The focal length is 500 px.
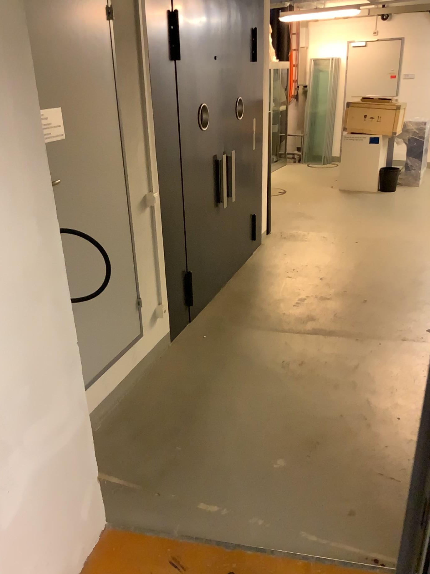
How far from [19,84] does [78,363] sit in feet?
3.07

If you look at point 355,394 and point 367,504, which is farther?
point 355,394

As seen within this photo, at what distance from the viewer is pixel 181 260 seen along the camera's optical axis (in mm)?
3757

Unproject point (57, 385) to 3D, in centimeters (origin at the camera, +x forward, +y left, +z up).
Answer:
(161, 51, -32)

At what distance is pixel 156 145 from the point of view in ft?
10.2

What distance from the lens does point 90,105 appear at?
2.44 metres

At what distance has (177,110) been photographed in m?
3.42

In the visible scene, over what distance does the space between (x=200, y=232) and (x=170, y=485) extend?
216 centimetres

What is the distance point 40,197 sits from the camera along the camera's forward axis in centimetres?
146

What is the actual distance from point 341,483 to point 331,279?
2.61m

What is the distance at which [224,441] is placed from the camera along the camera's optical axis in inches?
107

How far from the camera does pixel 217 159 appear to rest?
4288 mm

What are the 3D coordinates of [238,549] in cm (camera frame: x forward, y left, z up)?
(196, -9, -102)

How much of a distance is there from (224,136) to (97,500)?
3363 mm

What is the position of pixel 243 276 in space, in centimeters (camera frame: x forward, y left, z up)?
(487, -27, 10)

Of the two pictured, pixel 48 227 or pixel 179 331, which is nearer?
pixel 48 227

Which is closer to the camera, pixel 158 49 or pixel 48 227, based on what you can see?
pixel 48 227

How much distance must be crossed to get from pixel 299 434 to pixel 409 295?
2.19 metres

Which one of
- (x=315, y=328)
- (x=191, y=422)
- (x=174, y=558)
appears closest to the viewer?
(x=174, y=558)

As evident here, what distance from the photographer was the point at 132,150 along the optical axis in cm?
290

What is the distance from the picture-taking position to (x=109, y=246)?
2.75 metres

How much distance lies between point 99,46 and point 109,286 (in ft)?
4.01

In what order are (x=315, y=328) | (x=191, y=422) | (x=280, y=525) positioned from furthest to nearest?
(x=315, y=328), (x=191, y=422), (x=280, y=525)
